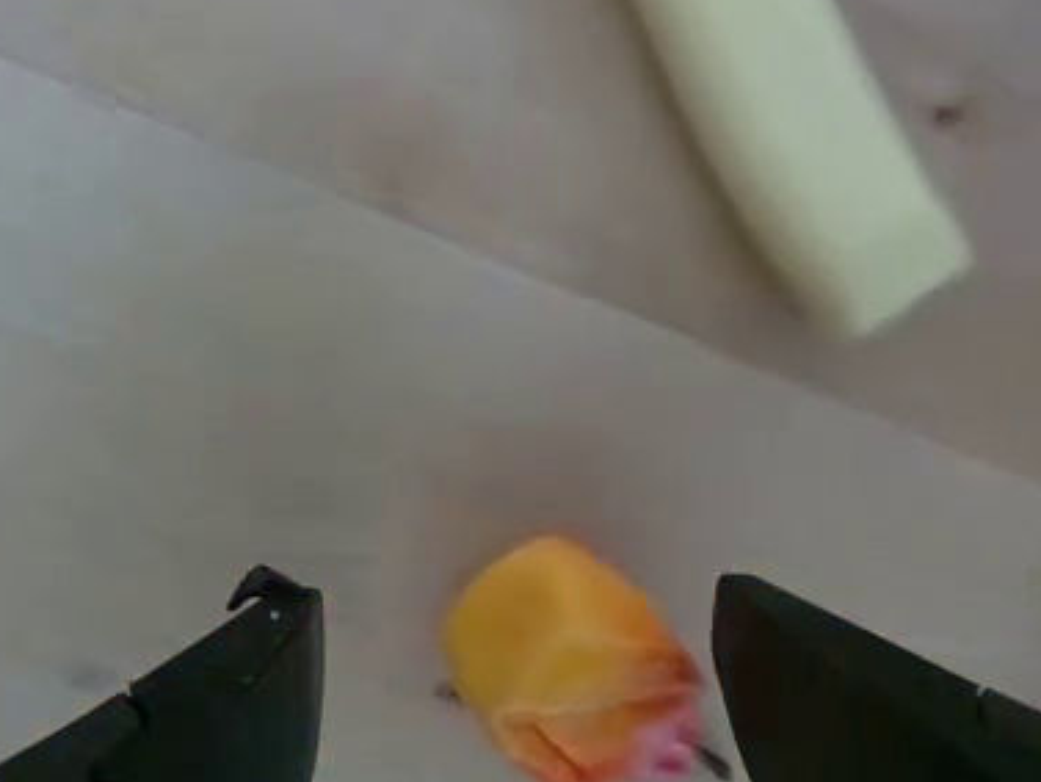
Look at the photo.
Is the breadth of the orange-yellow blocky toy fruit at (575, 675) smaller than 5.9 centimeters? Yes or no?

yes

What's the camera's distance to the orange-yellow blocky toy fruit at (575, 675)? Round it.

10 centimeters

